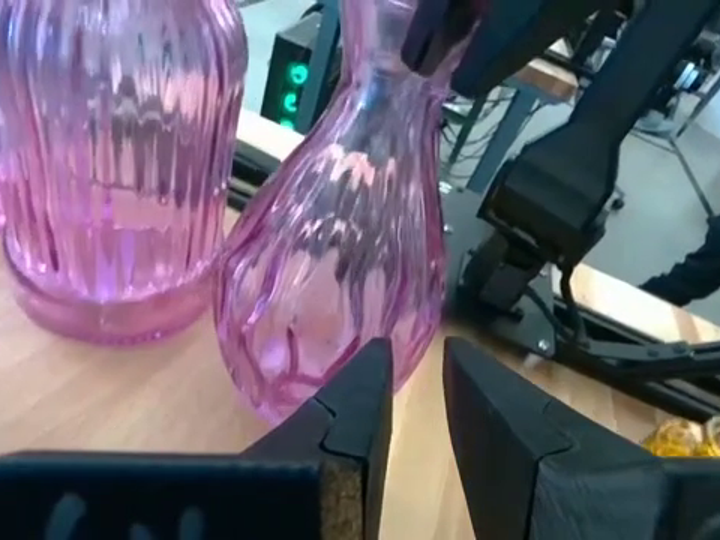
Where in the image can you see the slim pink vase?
[339,255]

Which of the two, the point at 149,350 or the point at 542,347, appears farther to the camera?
the point at 542,347

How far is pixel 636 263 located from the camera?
7.875 ft

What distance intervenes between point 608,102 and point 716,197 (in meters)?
3.90

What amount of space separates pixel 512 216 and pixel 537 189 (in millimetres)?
30

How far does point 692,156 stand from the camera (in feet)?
12.68

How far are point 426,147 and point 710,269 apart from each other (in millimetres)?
1629

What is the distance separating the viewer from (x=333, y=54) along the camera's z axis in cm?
144.2

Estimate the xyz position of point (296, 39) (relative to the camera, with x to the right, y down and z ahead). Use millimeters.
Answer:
(-232, -843, 1791)

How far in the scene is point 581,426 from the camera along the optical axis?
0.06 metres

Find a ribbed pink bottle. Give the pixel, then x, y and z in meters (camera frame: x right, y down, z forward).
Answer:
(108, 150), at (-0.058, -0.027, 0.114)

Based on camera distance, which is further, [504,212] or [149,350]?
[504,212]

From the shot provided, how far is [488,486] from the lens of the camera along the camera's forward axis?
2.95 inches

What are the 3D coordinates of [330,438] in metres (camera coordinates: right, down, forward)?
(-0.004, 0.022, 0.062)

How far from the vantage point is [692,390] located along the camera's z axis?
430 mm

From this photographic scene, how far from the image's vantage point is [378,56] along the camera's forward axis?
0.317ft

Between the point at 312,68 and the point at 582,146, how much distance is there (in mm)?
1282

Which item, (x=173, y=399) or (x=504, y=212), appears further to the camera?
(x=504, y=212)

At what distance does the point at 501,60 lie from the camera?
0.09m
